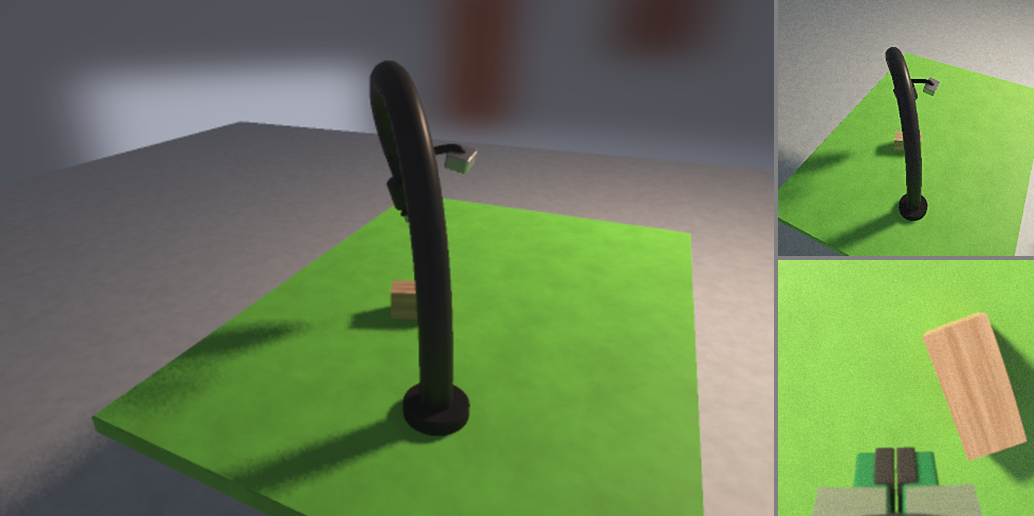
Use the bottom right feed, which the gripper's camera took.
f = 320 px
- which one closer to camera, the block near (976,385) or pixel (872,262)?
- the block near (976,385)
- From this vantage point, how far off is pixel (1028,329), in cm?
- 25.5 cm
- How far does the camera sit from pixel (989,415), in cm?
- 22.3 cm
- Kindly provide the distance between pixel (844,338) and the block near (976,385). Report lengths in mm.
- 125 mm
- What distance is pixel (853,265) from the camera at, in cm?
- 26.0 cm
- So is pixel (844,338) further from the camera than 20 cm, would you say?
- yep
